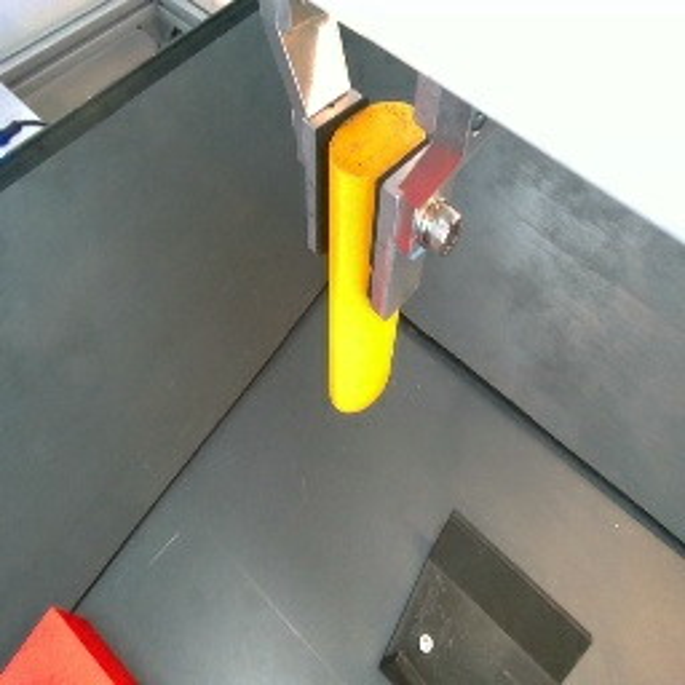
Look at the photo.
The distance of the surface at (450, 579) from the surface at (127, 159) is about 0.370 metres.
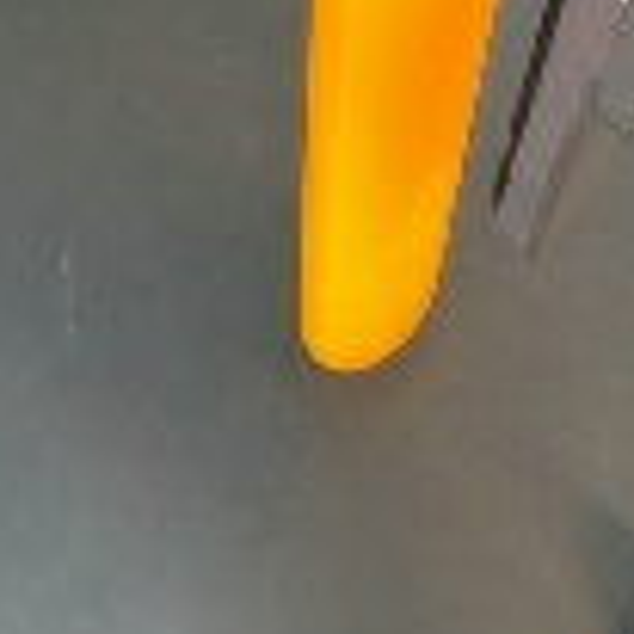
The distance of the surface at (415, 249) from the surface at (212, 550) is about 0.055 metres.
